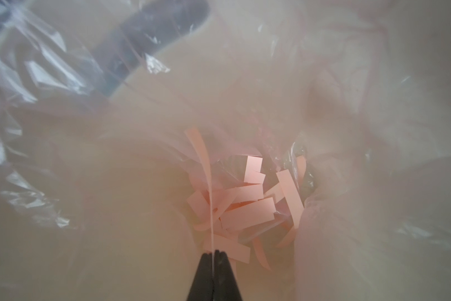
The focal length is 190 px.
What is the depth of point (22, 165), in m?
0.085
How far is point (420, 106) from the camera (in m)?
0.096
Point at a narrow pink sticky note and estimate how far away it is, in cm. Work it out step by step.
Position in the image: (256, 213)
Edges: (221, 223), (275, 207)
Size in pixels = sqrt((275 - 221)^2 + (223 - 207)^2) = 56 px
Real size ≈ 7.5 cm
Depth = focal length * real size / size in pixels = 190 * 7.5 / 56 = 25.4 cm
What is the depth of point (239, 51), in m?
0.099
